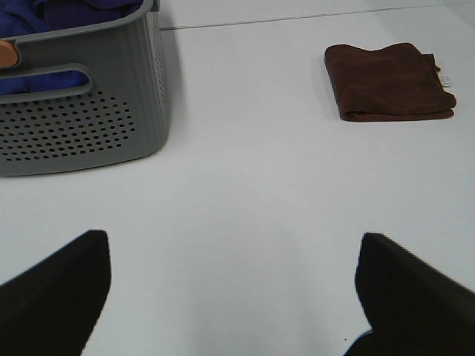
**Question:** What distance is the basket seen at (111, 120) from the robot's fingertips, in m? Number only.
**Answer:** 0.338

